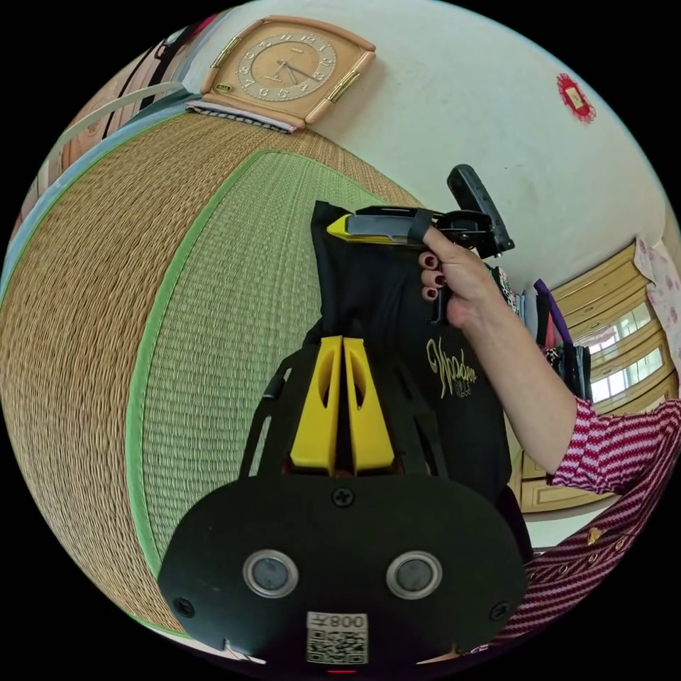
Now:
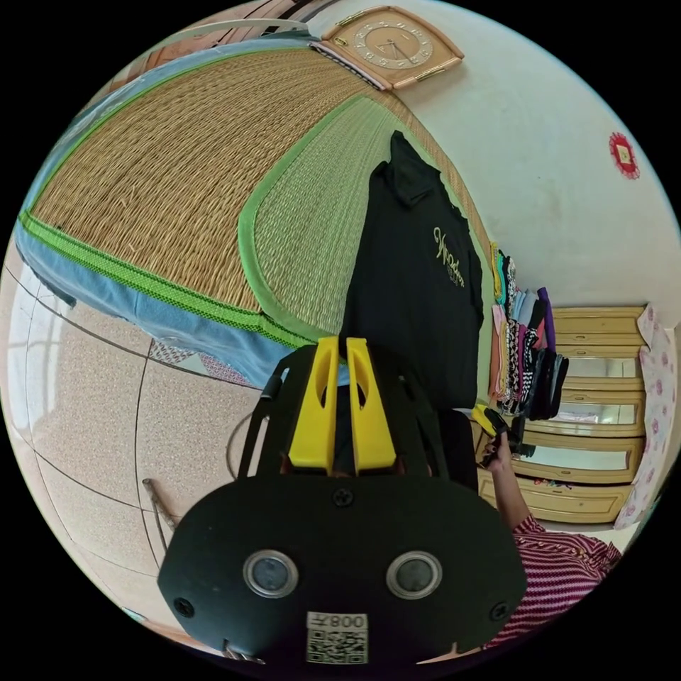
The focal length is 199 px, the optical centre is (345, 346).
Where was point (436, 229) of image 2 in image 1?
[428, 341]
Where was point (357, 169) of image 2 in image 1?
[261, 353]
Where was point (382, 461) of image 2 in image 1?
on the gripper
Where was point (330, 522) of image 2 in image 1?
on the gripper
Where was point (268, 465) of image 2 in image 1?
on the gripper
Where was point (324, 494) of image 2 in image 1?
on the gripper
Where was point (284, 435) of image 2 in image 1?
on the gripper
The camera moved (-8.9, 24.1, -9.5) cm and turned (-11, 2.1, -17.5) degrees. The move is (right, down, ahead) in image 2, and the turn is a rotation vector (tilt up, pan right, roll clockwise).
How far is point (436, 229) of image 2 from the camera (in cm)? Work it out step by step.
Same point in image 1: (428, 341)
Lens distortion: too large to triangulate
Depth ≈ 38.3 cm
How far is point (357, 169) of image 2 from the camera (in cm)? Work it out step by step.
Same point in image 1: (261, 353)
Lens distortion: too large to triangulate
Depth ≈ 24.8 cm
